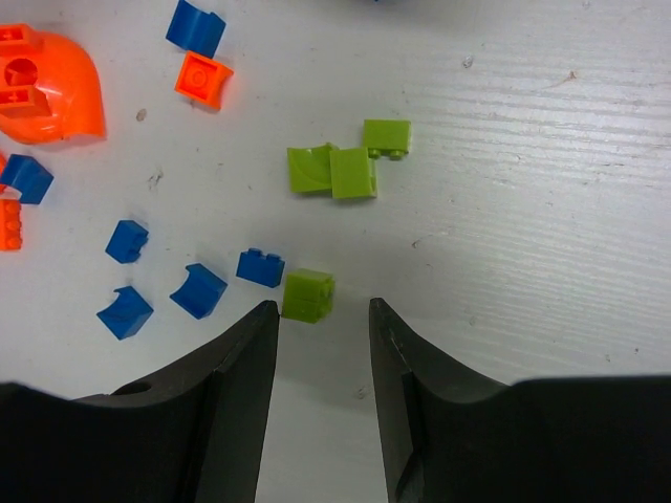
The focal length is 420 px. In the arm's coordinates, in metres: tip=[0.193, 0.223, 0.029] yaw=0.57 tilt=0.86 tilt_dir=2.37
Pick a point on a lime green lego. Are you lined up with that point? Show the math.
Lime green lego: pixel (308, 292)
Going straight down, the gripper lands at: (323, 307)
Gap right in the image: about -0.003 m
Gap up in the image: about 0.006 m
Image right, in the arm's axes = (cos(yaw), sin(yaw)) = (cos(0.57), sin(0.57)) = (0.842, 0.540)
Image up, in the arm's axes = (-sin(yaw), cos(yaw)) = (-0.540, 0.842)
Move = gap right * image right + gap up * image up = -0.003 * (0.842, 0.540) + 0.006 * (-0.540, 0.842) = (-0.006, 0.003) m
New position = tip + move = (0.193, 0.223) + (-0.006, 0.003) = (0.187, 0.226) m
Length of the move = sqrt((-0.006)^2 + 0.003^2) = 0.007 m
Lined up (within 0.02 m)? 0.007 < 0.02, so yes
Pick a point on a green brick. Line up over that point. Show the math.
Green brick: pixel (352, 170)
Going straight down, the gripper lands at: (323, 307)
Gap right in the image: about 0.013 m
Gap up in the image: about 0.048 m
Image right, in the arm's axes = (cos(yaw), sin(yaw)) = (cos(0.57), sin(0.57)) = (0.842, 0.540)
Image up, in the arm's axes = (-sin(yaw), cos(yaw)) = (-0.540, 0.842)
Move = gap right * image right + gap up * image up = 0.013 * (0.842, 0.540) + 0.048 * (-0.540, 0.842) = (-0.015, 0.047) m
New position = tip + move = (0.193, 0.223) + (-0.015, 0.047) = (0.178, 0.270) m
Length of the move = sqrt((-0.015)^2 + 0.047^2) = 0.049 m
Lined up before moving (within 0.02 m)? 0.049 >= 0.02, so no
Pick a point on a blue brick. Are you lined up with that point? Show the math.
Blue brick: pixel (264, 269)
Going straight down, the gripper lands at: (323, 307)
Gap right in the image: about -0.023 m
Gap up in the image: about 0.014 m
Image right, in the arm's axes = (cos(yaw), sin(yaw)) = (cos(0.57), sin(0.57)) = (0.842, 0.540)
Image up, in the arm's axes = (-sin(yaw), cos(yaw)) = (-0.540, 0.842)
Move = gap right * image right + gap up * image up = -0.023 * (0.842, 0.540) + 0.014 * (-0.540, 0.842) = (-0.027, -0.001) m
New position = tip + move = (0.193, 0.223) + (-0.027, -0.001) = (0.166, 0.222) m
Length of the move = sqrt((-0.027)^2 + (-0.001)^2) = 0.027 m
Lined up (within 0.02 m)? 0.027 >= 0.02, so no
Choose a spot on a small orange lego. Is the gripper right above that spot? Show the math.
Small orange lego: pixel (201, 79)
Going straight down, the gripper lands at: (323, 307)
Gap right in the image: about -0.046 m
Gap up in the image: about 0.085 m
Image right, in the arm's axes = (cos(yaw), sin(yaw)) = (cos(0.57), sin(0.57)) = (0.842, 0.540)
Image up, in the arm's axes = (-sin(yaw), cos(yaw)) = (-0.540, 0.842)
Move = gap right * image right + gap up * image up = -0.046 * (0.842, 0.540) + 0.085 * (-0.540, 0.842) = (-0.085, 0.047) m
New position = tip + move = (0.193, 0.223) + (-0.085, 0.047) = (0.108, 0.270) m
Length of the move = sqrt((-0.085)^2 + 0.047^2) = 0.097 m
Lined up (within 0.02 m)? 0.097 >= 0.02, so no
